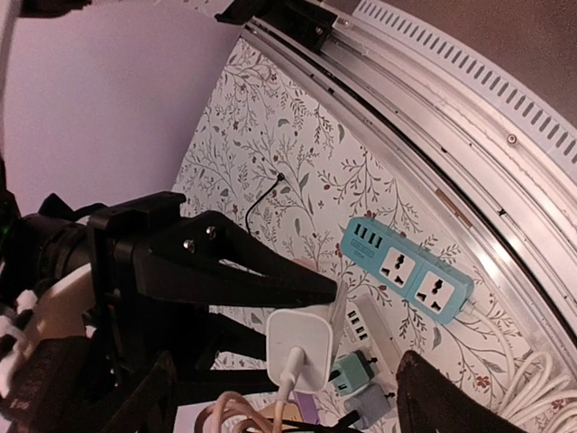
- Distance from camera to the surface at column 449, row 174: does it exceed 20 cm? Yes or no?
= Yes
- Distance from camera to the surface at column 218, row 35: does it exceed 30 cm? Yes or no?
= Yes
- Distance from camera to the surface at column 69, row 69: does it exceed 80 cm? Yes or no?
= No
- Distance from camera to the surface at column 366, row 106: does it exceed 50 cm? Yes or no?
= No
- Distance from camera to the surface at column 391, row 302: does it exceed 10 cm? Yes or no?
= Yes
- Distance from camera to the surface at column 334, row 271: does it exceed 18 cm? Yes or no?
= Yes
